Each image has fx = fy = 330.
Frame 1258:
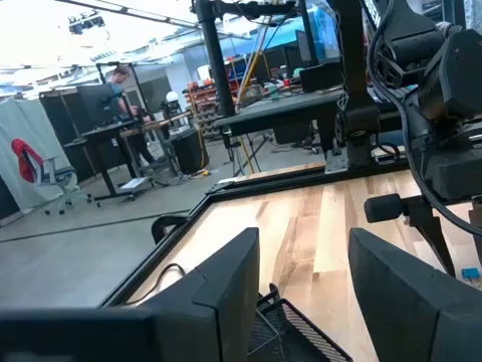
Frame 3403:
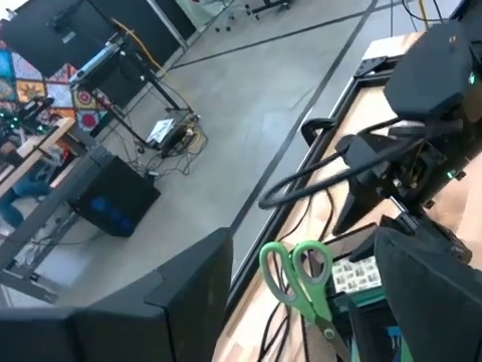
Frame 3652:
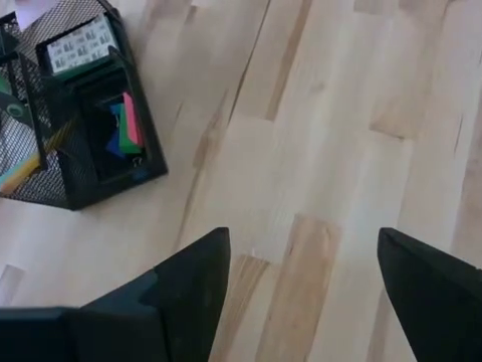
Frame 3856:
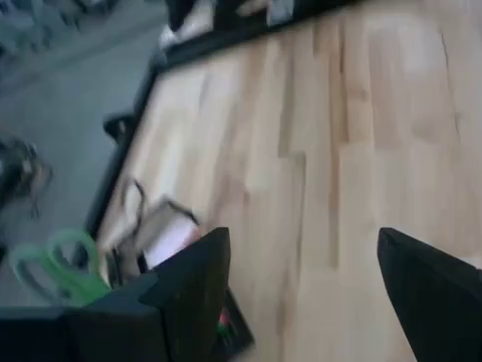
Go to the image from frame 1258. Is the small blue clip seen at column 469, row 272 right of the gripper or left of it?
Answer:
The answer is right.
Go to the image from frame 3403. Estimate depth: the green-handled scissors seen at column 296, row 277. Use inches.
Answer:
About 13.2 in.
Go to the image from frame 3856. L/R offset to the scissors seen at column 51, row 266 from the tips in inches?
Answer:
That's 9.0 in to the left.
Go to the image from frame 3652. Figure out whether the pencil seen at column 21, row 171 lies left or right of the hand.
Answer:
Left.
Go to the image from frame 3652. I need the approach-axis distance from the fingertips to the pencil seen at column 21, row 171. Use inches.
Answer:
Something like 5.2 in.
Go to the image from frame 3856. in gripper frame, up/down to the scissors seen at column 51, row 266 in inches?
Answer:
Target offset 5.3 in down.
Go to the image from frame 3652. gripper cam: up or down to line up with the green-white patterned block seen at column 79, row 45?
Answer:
Direction: up.
